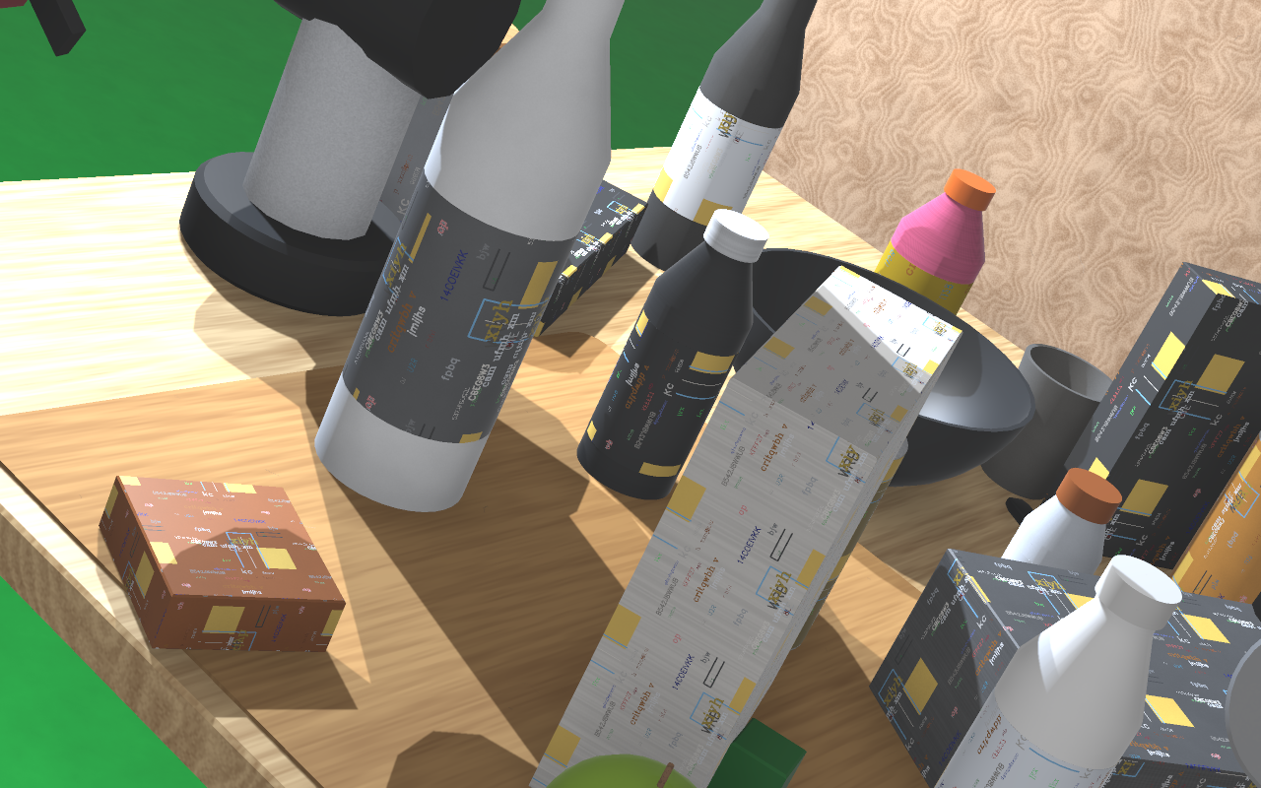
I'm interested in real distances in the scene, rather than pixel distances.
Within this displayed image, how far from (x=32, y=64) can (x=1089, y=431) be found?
88.27 inches

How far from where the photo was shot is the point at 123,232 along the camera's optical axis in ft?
3.652

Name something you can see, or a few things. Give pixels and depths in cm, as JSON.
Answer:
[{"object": "bottle", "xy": [1071, 690], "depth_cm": 80.4}]

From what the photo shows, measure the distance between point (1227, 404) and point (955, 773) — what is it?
46.8 centimetres

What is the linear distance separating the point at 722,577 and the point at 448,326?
0.218m

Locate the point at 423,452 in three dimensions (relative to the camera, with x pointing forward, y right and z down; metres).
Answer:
(0.970, -0.096, 0.027)

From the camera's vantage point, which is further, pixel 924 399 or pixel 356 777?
pixel 924 399

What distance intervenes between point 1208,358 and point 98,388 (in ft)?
2.044

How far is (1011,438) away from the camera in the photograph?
46.80 inches

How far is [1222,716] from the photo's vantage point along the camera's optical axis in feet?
3.106

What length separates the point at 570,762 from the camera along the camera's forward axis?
83.1 centimetres

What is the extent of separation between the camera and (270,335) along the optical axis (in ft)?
3.550

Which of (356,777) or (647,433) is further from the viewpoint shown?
(647,433)

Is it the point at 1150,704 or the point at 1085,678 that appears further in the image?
the point at 1150,704

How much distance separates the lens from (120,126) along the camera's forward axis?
3046 millimetres

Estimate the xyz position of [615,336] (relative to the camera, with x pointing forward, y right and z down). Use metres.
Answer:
(1.256, -0.009, -0.034)

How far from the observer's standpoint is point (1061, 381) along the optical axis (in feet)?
4.317

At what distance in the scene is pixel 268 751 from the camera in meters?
0.798
